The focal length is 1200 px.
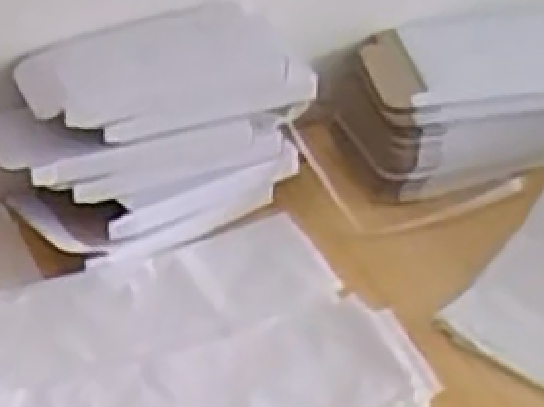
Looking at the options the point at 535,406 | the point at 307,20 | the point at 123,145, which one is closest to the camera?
the point at 535,406

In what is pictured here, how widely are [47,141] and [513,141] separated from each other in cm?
29.0

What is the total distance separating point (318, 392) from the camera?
0.628m

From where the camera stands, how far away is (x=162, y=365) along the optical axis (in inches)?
25.54

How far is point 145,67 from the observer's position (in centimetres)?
72.9

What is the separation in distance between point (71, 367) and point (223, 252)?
0.124 meters

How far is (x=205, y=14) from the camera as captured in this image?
760mm

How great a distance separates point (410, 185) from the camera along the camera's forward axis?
765 millimetres

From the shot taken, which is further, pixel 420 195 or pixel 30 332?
pixel 420 195

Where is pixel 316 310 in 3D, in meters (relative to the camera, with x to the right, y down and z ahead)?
(0.024, 0.060, 0.683)

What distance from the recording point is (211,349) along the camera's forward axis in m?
0.655

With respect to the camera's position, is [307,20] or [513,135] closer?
[513,135]

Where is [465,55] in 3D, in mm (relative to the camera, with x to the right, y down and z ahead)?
(129, -100, 836)

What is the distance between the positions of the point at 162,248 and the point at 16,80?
0.137 meters

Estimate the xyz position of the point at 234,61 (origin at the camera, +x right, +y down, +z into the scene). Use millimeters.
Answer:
(-23, -86, 731)

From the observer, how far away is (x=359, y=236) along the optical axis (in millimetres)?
748

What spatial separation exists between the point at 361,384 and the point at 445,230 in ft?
0.464

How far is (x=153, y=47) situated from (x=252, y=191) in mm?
110

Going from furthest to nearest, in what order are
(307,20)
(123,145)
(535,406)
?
(307,20)
(123,145)
(535,406)

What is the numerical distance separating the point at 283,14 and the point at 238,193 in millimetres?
219

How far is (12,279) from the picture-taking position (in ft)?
2.370

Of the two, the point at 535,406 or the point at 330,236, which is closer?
the point at 535,406

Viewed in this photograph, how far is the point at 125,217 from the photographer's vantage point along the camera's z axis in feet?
2.333
